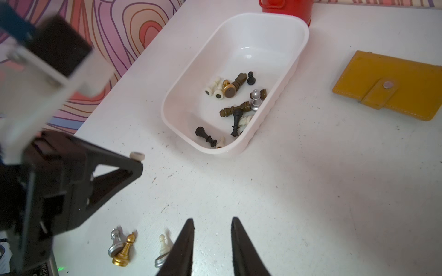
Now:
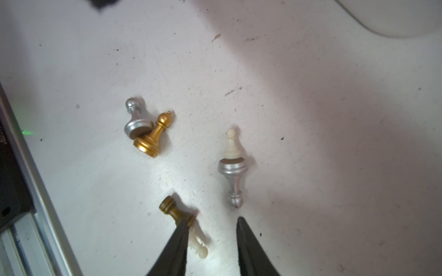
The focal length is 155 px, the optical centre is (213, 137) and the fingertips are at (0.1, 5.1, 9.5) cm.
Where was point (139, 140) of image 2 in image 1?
[114, 258]
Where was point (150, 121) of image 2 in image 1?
[122, 242]
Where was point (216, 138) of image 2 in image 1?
[158, 241]
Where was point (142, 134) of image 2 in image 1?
[117, 253]
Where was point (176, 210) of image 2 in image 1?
out of view
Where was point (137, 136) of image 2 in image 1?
[114, 256]
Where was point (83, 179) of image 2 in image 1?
out of view
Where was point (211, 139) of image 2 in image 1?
[156, 242]
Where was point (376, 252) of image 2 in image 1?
out of view
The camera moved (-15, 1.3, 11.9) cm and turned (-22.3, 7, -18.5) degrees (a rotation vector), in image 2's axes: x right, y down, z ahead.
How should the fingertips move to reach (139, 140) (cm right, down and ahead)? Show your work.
Same point in image 1: (114, 258)
Lens distortion: small
With the camera's turn undone = (114, 258) rotated by (22.3, -7, 18.5) degrees = (82, 153)
Shift in x = 82 - 139 = -57 px
Pixels from centre = 82 - 213 = -131 px
Depth = (focal length × move right - pixels from centre × move ahead) / shift = (155 × (-15) - (-131) × 11.9) / (-57) = (-2325 - (-1558.9)) / (-57) = -766.1 / (-57) = 13.4 cm
Right of the camera = (x - centre x) × depth / focal length = (139 - 213) × 13.4 / 155 = -6.4 cm
Down from the camera = (y - centre y) × depth / focal length = (140 - 137) × 13.4 / 155 = 0.3 cm
Offset = (right, down, depth) - fingertips = (-6.4, 0.3, 13.4) - (0.1, 5.1, 9.5) = (-6.5, -4.8, 3.9) cm
Is that point where the fingertips would close? no
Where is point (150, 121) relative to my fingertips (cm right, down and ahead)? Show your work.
Same point in image 1: (122, 242)
Lens distortion: small
With the camera's turn undone = (122, 242) rotated by (22.3, -7, 18.5) degrees = (90, 142)
Shift in x = 90 - 150 = -60 px
Pixels from centre = 90 - 213 = -123 px
Depth = (focal length × move right - pixels from centre × move ahead) / shift = (155 × (-15) - (-123) × 11.9) / (-60) = (-2325 - (-1463.7)) / (-60) = -861.3 / (-60) = 14.4 cm
Right of the camera = (x - centre x) × depth / focal length = (150 - 213) × 14.4 / 155 = -5.9 cm
Down from the camera = (y - centre y) × depth / focal length = (121 - 137) × 14.4 / 155 = -1.5 cm
Offset = (right, down, depth) - fingertips = (-5.9, -1.5, 14.4) - (0.1, 5.1, 9.5) = (-6.0, -6.6, 4.9) cm
Is that point where the fingertips would close? no
